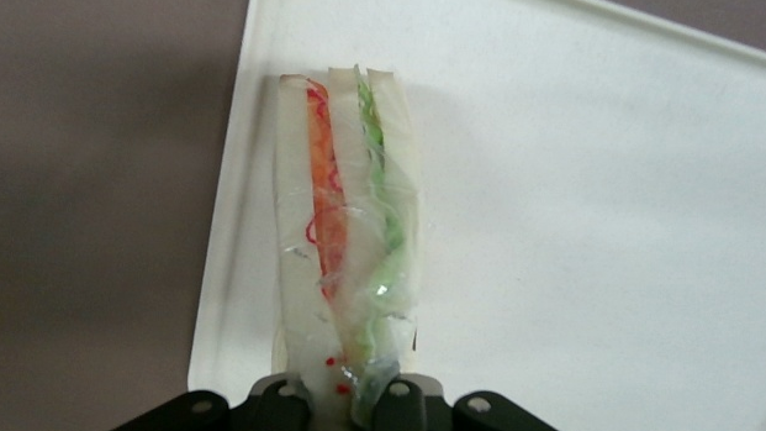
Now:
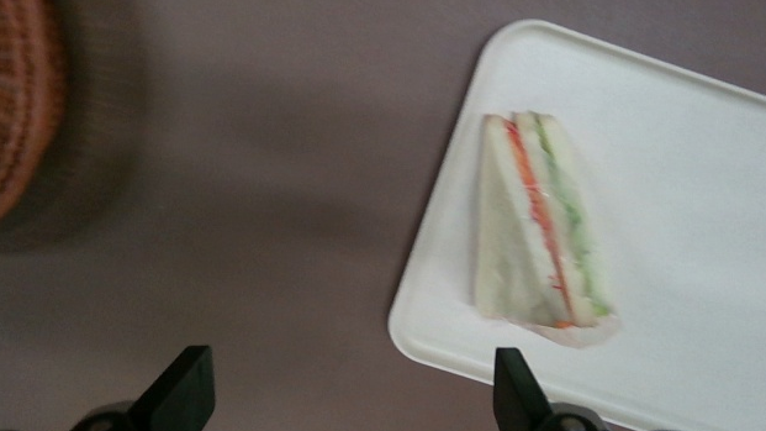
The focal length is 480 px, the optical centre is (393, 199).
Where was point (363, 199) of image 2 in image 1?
[118, 217]
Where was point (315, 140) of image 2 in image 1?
[18, 132]
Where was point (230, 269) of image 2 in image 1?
out of view
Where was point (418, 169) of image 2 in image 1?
[194, 165]
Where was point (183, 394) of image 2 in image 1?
on the gripper
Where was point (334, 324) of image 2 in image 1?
[116, 397]
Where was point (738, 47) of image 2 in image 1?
out of view
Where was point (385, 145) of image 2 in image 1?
[135, 132]
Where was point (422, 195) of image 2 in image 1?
[207, 203]
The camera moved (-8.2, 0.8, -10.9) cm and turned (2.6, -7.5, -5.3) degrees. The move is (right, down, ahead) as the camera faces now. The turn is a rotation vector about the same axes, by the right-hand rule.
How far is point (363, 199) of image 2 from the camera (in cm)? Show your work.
In image 1: (118, 217)
Lens distortion: small
With the camera's turn undone = (118, 217) rotated by (-2.6, 7.5, 5.3) degrees = (194, 216)
Parallax in x = 194 − 363 = -169 px
Pixels from centre = 194 − 393 = -199 px
Depth = (focal length × move right − pixels from centre × move ahead) / parallax = (480 × (-8.2) − (-199) × (-10.9)) / (-169) = (-3936 − 2169.1) / (-169) = -6105.1 / (-169) = 36.1 cm
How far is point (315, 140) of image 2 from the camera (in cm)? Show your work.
In image 1: (18, 132)
Lens distortion: small
With the camera's turn undone = (18, 132) rotated by (-2.6, 7.5, 5.3) degrees = (118, 130)
Parallax in x = 118 − 315 = -197 px
Pixels from centre = 118 − 393 = -275 px
Depth = (focal length × move right − pixels from centre × move ahead) / parallax = (480 × (-8.2) − (-275) × (-10.9)) / (-197) = (-3936 − 2997.5) / (-197) = -6933.5 / (-197) = 35.2 cm
